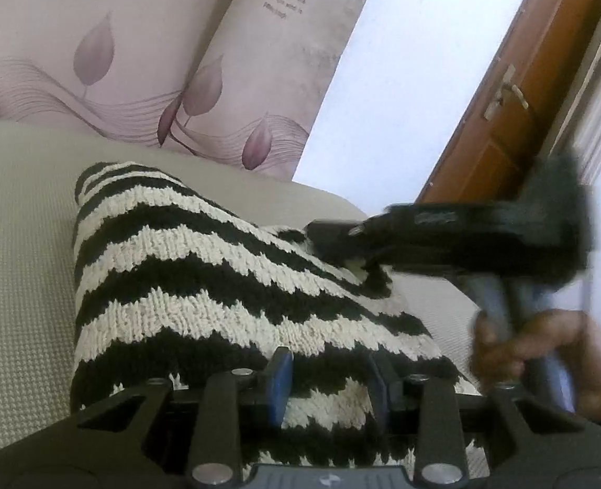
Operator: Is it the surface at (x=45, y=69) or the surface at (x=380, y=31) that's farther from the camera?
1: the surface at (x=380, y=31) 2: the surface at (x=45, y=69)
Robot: 1
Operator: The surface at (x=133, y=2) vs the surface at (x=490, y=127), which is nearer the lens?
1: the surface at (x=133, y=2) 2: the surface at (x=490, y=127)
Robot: 1
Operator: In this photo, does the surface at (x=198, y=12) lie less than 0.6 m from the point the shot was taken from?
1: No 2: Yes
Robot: 2
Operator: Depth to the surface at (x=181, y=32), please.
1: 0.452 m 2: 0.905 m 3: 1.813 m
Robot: 1
